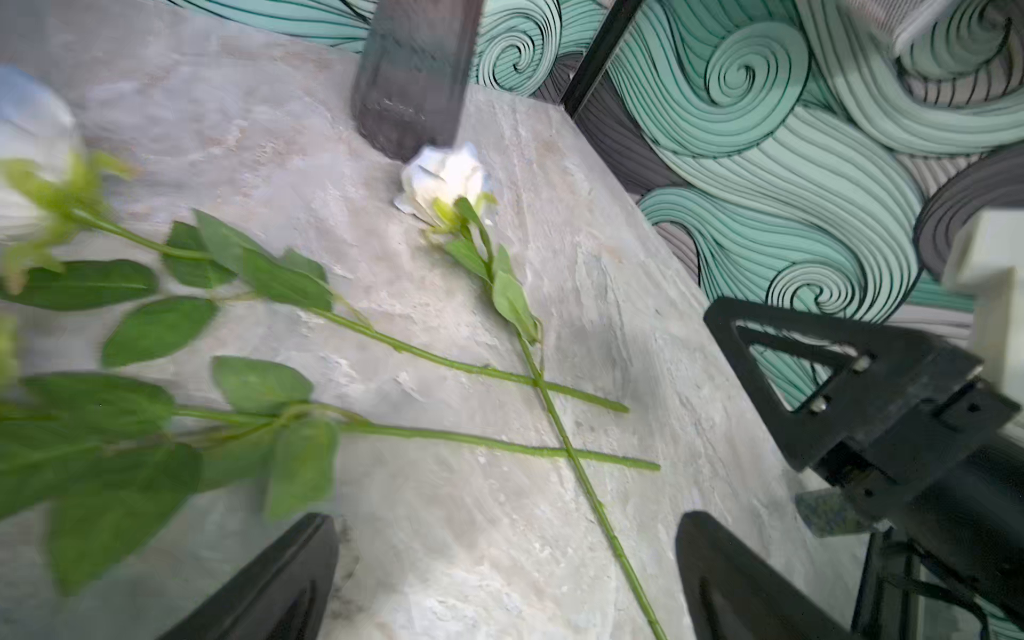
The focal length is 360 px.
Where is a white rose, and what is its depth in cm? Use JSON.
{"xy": [446, 174], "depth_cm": 28.6}
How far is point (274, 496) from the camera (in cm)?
16.2
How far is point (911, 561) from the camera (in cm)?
39.8
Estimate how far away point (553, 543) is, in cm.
22.9
